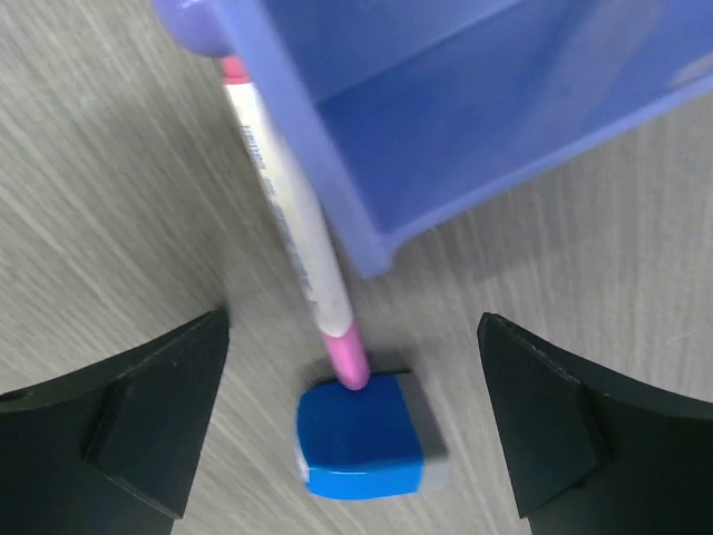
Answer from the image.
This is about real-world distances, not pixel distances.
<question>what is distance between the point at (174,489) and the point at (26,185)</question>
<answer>3.5 inches</answer>
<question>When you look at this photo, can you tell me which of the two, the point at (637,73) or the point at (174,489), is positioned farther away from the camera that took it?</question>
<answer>the point at (174,489)</answer>
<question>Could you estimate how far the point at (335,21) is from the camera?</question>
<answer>4.3 inches</answer>
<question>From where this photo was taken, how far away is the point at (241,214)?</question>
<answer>5.2 inches</answer>
